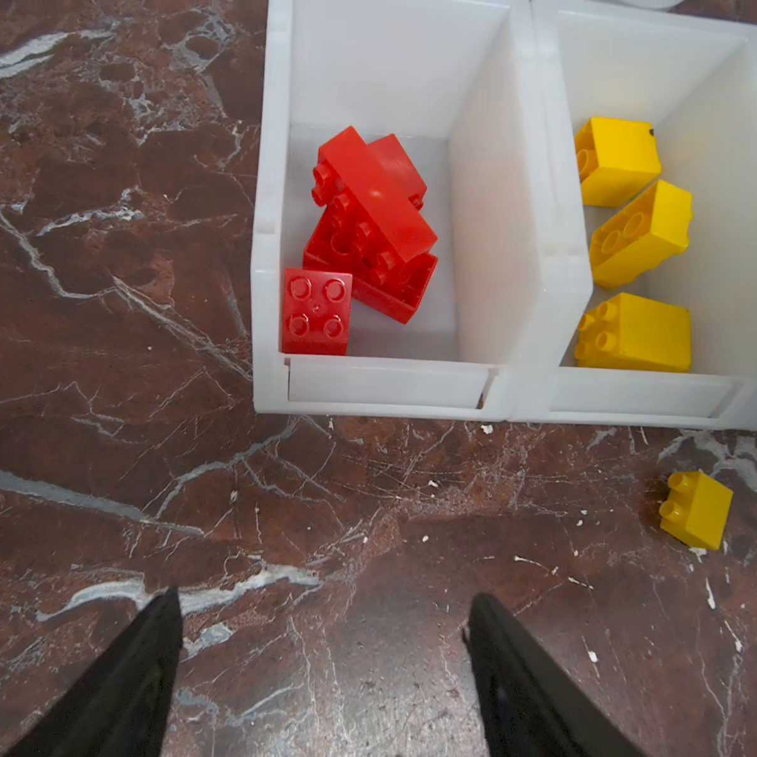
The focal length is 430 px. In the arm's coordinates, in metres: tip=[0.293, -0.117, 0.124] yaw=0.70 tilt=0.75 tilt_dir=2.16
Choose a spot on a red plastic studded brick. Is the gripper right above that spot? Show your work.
Red plastic studded brick: at (315, 293)
Going straight down, the gripper lands at: (293, 559)
Offset right in the image ≈ 0.006 m
Offset up in the image ≈ 0.111 m
Image right, in the arm's axes = (cos(yaw), sin(yaw)) = (cos(0.70), sin(0.70)) = (0.765, 0.644)
Image up, in the arm's axes = (-sin(yaw), cos(yaw)) = (-0.644, 0.765)
Move = offset right × image right + offset up × image up = 0.006 × (0.765, 0.644) + 0.111 × (-0.644, 0.765) = (-0.067, 0.089) m
Target = tip + move = (0.293, -0.117) + (-0.067, 0.089) = (0.226, -0.028) m
Length of the move = √((-0.067)² + 0.089²) = 0.111 m
Lined up (within 0.02 m)? 0.111 ≥ 0.02, so no
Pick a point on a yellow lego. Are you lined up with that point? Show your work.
Yellow lego: at (614, 146)
Going straight down, the gripper lands at: (293, 559)
Offset right in the image ≈ 0.175 m
Offset up in the image ≈ 0.205 m
Image right, in the arm's axes = (cos(yaw), sin(yaw)) = (cos(0.70), sin(0.70)) = (0.765, 0.644)
Image up, in the arm's axes = (-sin(yaw), cos(yaw)) = (-0.644, 0.765)
Move = offset right × image right + offset up × image up = 0.175 × (0.765, 0.644) + 0.205 × (-0.644, 0.765) = (0.002, 0.270) m
Target = tip + move = (0.293, -0.117) + (0.002, 0.270) = (0.295, 0.153) m
Length of the move = √(0.002² + 0.270²) = 0.270 m
Lined up (within 0.02 m)? 0.270 ≥ 0.02, so no
